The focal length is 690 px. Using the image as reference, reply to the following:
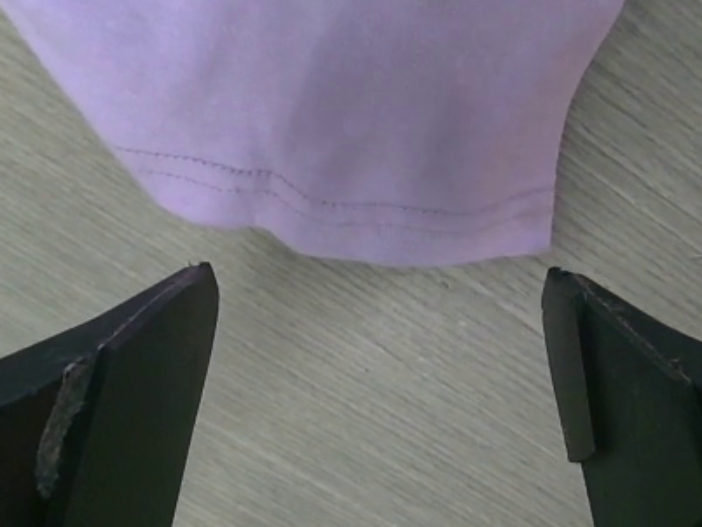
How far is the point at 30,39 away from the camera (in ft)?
0.531

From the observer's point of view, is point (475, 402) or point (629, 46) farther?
point (475, 402)

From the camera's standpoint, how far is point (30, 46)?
16.4 cm

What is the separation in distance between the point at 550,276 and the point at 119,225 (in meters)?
0.118

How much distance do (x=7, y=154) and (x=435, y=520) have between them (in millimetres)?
171

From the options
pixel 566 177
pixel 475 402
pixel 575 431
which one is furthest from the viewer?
pixel 475 402

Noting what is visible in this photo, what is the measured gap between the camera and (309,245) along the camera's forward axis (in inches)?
7.22

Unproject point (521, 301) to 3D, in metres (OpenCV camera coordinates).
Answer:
(0.049, 0.011, 0.194)

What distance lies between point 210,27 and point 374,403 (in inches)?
4.71

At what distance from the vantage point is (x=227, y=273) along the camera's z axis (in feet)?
0.650

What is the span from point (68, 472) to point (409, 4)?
0.108 metres

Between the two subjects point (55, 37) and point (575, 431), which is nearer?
point (575, 431)

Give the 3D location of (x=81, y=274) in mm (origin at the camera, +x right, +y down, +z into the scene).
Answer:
(-77, 3, 202)

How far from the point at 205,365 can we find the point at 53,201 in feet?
0.264

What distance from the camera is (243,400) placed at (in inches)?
8.46

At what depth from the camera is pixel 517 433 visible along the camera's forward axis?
213 mm

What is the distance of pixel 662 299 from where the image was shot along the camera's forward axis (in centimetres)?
19.1

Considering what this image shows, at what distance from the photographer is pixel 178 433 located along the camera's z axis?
0.130 metres

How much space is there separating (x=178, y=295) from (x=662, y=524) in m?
0.087

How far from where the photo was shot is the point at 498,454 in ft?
0.710

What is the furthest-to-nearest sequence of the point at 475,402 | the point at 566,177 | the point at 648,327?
the point at 475,402, the point at 566,177, the point at 648,327

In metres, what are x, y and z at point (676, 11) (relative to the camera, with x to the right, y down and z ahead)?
(0.081, -0.062, 0.160)

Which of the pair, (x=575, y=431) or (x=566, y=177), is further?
(x=566, y=177)
